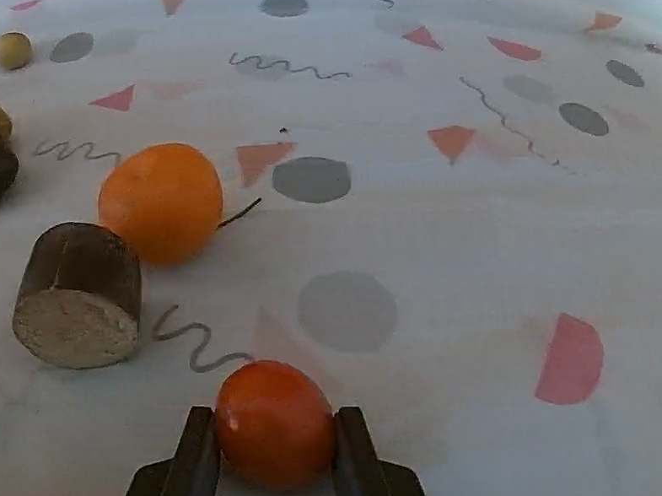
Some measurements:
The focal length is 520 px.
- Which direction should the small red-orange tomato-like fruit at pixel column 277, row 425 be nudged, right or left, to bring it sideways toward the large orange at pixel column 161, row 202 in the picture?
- left
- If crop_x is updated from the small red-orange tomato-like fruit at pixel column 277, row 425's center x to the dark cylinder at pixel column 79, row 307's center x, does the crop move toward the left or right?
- left
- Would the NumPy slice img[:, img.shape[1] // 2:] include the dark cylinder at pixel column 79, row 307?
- no
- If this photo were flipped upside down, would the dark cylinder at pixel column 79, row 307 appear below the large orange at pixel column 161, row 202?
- no
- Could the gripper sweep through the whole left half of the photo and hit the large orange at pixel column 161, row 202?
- yes
